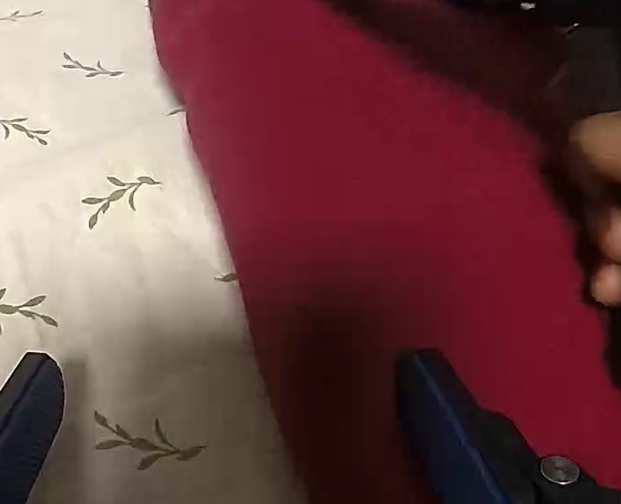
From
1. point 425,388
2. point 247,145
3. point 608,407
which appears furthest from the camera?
point 247,145

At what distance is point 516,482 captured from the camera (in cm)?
7.8

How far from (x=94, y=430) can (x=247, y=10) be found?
5.35 inches

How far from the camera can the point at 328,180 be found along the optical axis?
0.478 feet

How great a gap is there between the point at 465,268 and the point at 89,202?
109mm

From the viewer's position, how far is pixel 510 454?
85 millimetres

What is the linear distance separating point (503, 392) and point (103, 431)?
0.095 m

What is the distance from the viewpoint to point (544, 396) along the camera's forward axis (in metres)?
0.127

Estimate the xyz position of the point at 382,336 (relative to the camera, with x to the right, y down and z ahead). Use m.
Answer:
(0.017, 0.020, 0.130)

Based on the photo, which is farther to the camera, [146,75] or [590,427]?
[146,75]

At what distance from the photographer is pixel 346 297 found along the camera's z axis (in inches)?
5.31

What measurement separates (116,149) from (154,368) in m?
0.079

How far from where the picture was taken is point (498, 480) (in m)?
0.079

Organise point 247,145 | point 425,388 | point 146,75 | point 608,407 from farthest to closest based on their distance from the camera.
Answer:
point 146,75 → point 247,145 → point 608,407 → point 425,388

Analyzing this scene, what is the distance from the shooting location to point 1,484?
0.076m

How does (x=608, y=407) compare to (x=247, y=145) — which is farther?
(x=247, y=145)

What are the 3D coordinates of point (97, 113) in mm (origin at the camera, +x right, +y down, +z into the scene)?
(-75, -49, 183)

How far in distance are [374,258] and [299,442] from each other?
0.048 meters

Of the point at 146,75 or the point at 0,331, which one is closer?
the point at 0,331

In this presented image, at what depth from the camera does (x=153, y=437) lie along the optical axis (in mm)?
121

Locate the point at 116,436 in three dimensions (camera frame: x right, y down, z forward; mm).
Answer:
(-44, 44, 119)

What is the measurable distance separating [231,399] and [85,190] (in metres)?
0.079

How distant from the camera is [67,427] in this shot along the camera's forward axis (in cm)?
11.7
